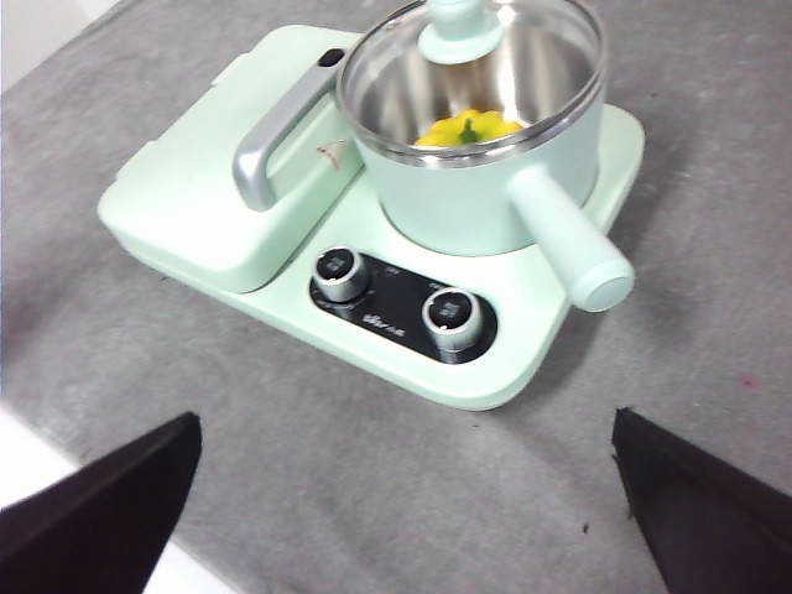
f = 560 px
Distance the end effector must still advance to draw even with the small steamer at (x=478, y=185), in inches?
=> 7.9 inches
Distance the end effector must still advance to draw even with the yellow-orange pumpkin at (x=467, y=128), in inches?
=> 10.1 inches
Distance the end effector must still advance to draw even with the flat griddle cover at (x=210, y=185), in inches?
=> 12.1 inches
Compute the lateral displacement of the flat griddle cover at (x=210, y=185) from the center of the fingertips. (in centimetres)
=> 14.3 centimetres left
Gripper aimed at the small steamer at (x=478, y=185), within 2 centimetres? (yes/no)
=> no
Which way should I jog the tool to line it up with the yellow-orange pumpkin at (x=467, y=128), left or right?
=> right
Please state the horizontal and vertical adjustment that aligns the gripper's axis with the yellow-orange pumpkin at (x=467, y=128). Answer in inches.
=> 1.5 inches right / 1.7 inches up
